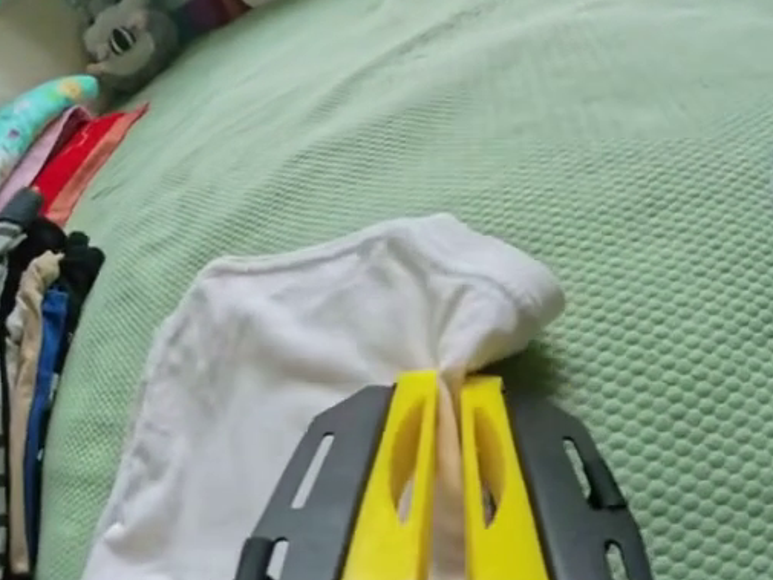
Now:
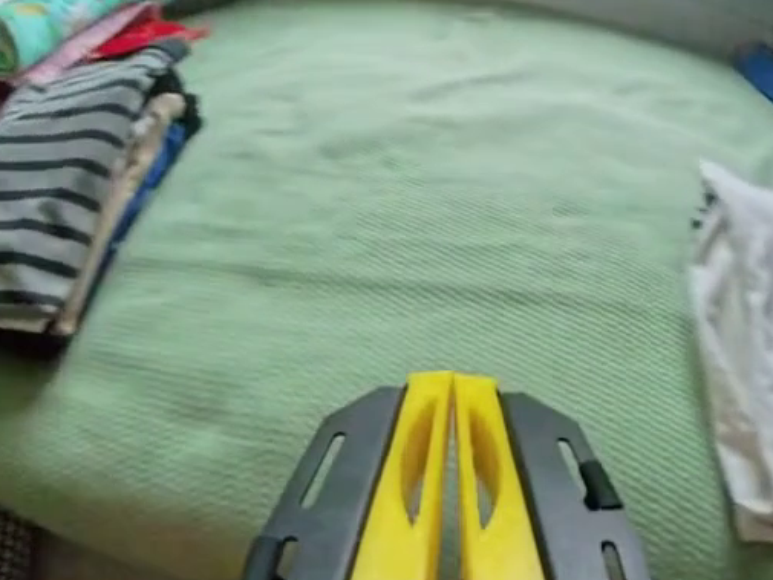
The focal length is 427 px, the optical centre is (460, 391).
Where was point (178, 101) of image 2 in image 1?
[49, 262]
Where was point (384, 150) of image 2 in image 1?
[255, 233]
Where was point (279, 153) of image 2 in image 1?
[154, 282]
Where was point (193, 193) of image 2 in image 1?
[89, 369]
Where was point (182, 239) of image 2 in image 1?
[82, 442]
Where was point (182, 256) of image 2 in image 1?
[83, 467]
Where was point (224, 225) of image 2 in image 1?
[107, 417]
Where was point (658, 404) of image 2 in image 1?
out of view
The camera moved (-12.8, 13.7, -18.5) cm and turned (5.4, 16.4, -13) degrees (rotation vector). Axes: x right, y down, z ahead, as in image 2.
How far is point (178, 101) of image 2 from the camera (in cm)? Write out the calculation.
In image 1: (49, 262)
Lens distortion: too large to triangulate
Depth by eye ≈ 39.4 cm
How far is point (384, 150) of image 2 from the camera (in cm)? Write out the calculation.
In image 1: (255, 233)
Lens distortion: too large to triangulate
Depth by eye ≈ 45.0 cm
